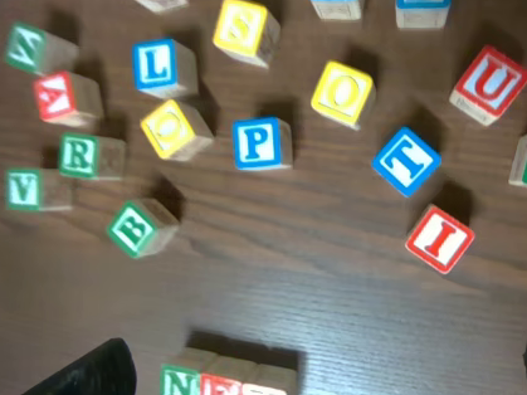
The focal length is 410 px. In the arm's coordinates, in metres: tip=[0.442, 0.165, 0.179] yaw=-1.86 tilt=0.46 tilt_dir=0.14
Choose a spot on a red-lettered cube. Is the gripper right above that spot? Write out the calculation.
Red-lettered cube: at (442, 238)
Where the gripper would land: (374, 262)
Offset right in the picture ~ 0.041 m
Offset up in the picture ~ 0.020 m
Picture right, in the arm's axes = (cos(yaw), sin(yaw)) = (cos(-1.86), sin(-1.86)) = (-0.285, -0.958)
Picture up, in the arm's axes = (-sin(yaw), cos(yaw)) = (0.958, -0.285)
Move = offset right * picture right + offset up * picture up = 0.041 * (-0.285, -0.958) + 0.020 * (0.958, -0.285) = (0.007, -0.045) m
Target = tip + move = (0.442, 0.165) + (0.007, -0.045) = (0.449, 0.120) m
Length of the move = sqrt(0.007**2 + (-0.045)**2) = 0.046 m
Lined up (within 0.02 m)? 0.046 >= 0.02, so no
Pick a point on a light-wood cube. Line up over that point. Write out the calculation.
Light-wood cube: at (249, 30)
Where the gripper would land: (374, 262)
Offset right in the picture ~ -0.074 m
Offset up in the picture ~ 0.146 m
Picture right, in the arm's axes = (cos(yaw), sin(yaw)) = (cos(-1.86), sin(-1.86)) = (-0.285, -0.958)
Picture up, in the arm's axes = (-sin(yaw), cos(yaw)) = (0.958, -0.285)
Move = offset right * picture right + offset up * picture up = -0.074 * (-0.285, -0.958) + 0.146 * (0.958, -0.285) = (0.161, 0.029) m
Target = tip + move = (0.442, 0.165) + (0.161, 0.029) = (0.603, 0.194) m
Length of the move = sqrt(0.161**2 + 0.029**2) = 0.164 m
Lined up already (within 0.02 m)? 0.164 >= 0.02, so no
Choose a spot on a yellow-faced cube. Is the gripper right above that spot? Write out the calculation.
Yellow-faced cube: at (343, 94)
Where the gripper would land: (374, 262)
Offset right in the picture ~ -0.015 m
Offset up in the picture ~ 0.104 m
Picture right, in the arm's axes = (cos(yaw), sin(yaw)) = (cos(-1.86), sin(-1.86)) = (-0.285, -0.958)
Picture up, in the arm's axes = (-sin(yaw), cos(yaw)) = (0.958, -0.285)
Move = offset right * picture right + offset up * picture up = -0.015 * (-0.285, -0.958) + 0.104 * (0.958, -0.285) = (0.104, -0.015) m
Target = tip + move = (0.442, 0.165) + (0.104, -0.015) = (0.546, 0.150) m
Length of the move = sqrt(0.104**2 + (-0.015)**2) = 0.105 m
Lined up (within 0.02 m)? 0.105 >= 0.02, so no
